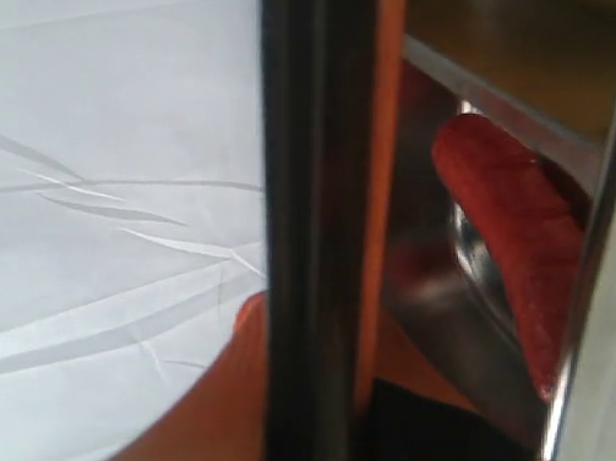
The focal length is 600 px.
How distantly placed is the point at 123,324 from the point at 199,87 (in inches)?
9.02

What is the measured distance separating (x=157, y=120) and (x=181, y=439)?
0.480m

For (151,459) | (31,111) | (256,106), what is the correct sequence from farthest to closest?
(256,106), (31,111), (151,459)

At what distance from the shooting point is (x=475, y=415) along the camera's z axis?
0.250 ft

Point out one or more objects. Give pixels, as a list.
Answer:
- lid (306,157)
- red sausage (514,219)

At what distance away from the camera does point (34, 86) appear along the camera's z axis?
0.487 m

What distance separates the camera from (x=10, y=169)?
19.80 inches

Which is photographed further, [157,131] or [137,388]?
[137,388]

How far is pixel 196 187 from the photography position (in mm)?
548

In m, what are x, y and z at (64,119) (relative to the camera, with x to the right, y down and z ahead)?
(-0.204, -0.093, 0.502)

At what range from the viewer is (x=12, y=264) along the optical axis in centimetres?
52.6

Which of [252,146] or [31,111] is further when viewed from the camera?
[252,146]

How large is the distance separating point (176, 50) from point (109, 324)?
25.6 centimetres

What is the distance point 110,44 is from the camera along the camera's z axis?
49.2 centimetres

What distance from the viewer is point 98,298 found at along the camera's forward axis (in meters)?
0.555

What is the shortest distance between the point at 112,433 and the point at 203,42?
0.374 m

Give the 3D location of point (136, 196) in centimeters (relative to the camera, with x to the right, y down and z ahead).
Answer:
(-15.2, -3.1, 53.7)

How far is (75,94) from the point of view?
1.633ft
